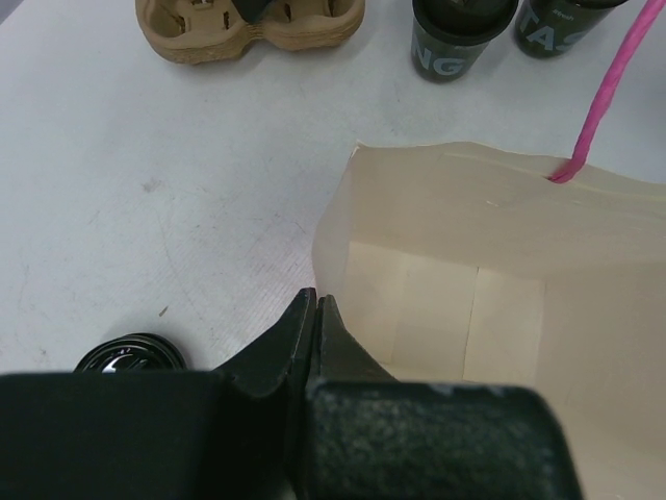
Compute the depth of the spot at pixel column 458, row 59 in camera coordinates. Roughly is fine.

It's 37 centimetres away.

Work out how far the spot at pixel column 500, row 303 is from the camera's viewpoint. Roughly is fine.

Roughly 39 centimetres from the viewpoint.

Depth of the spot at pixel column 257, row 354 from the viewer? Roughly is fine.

Roughly 9 centimetres.

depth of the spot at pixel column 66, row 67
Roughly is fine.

Around 44 centimetres.

